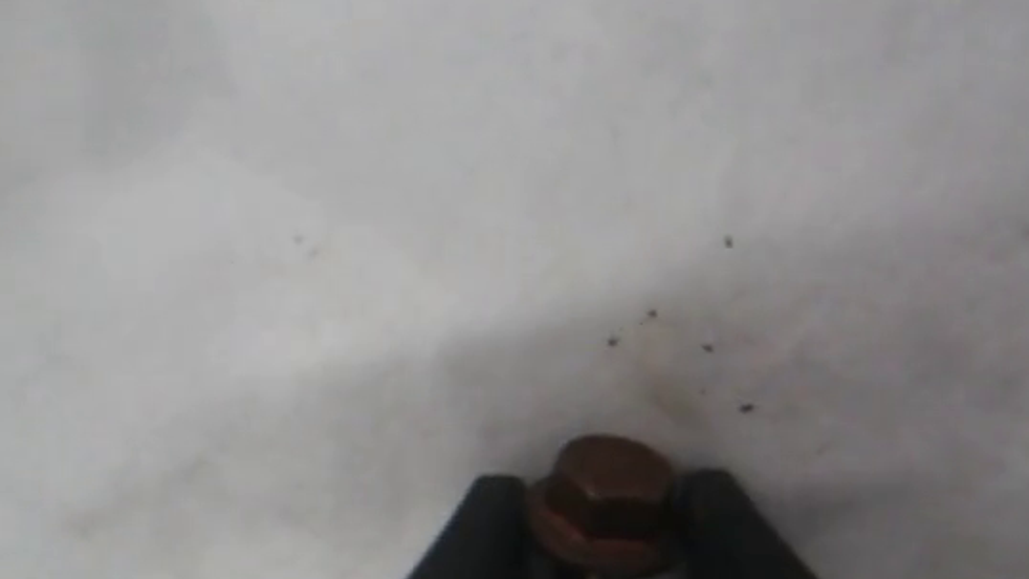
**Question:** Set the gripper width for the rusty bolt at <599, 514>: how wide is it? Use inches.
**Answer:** 0.6 in, roughly.

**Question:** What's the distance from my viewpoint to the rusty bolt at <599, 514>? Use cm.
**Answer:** 10.6 cm or so.

